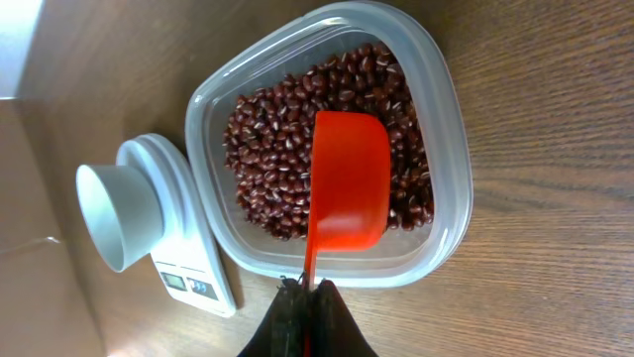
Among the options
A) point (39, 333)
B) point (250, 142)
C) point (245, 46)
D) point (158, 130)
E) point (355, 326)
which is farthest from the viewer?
point (39, 333)

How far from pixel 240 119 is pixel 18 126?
3.558 ft

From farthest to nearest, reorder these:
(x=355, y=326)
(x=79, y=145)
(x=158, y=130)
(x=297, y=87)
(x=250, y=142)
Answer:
(x=79, y=145), (x=158, y=130), (x=250, y=142), (x=297, y=87), (x=355, y=326)

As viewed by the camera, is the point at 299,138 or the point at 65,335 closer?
the point at 299,138

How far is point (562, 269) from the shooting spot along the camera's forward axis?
15.5 centimetres

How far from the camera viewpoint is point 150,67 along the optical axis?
1.204ft

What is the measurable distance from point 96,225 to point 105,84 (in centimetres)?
21.5

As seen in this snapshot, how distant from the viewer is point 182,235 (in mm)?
349

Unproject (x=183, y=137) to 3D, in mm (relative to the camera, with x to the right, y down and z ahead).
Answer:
(-144, -45, 355)

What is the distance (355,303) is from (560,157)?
17.0cm

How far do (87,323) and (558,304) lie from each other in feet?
3.995

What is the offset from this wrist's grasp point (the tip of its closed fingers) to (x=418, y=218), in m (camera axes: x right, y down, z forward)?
(0.050, -0.015, 0.059)

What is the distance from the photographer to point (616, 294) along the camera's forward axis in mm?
144

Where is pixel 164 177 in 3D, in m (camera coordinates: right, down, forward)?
(-0.152, -0.001, 0.327)

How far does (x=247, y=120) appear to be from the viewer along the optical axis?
0.194 m

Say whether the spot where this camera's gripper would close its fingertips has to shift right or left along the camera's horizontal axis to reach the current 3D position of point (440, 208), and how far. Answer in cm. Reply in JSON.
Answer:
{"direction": "right", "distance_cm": 4.4}

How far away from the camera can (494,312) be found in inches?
7.12

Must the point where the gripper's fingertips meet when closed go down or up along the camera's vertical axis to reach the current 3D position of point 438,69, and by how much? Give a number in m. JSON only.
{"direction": "up", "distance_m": 0.070}

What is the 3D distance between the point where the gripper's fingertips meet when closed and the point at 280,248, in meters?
0.105

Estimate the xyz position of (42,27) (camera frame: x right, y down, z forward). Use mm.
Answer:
(-501, -278, 587)

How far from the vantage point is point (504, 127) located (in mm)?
156

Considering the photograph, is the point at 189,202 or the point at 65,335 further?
the point at 65,335

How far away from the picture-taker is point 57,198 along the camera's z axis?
0.873 meters

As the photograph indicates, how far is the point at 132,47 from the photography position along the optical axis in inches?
15.09

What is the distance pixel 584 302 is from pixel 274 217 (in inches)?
6.58

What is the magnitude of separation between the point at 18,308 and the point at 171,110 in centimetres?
93.6

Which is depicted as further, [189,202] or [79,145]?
[79,145]
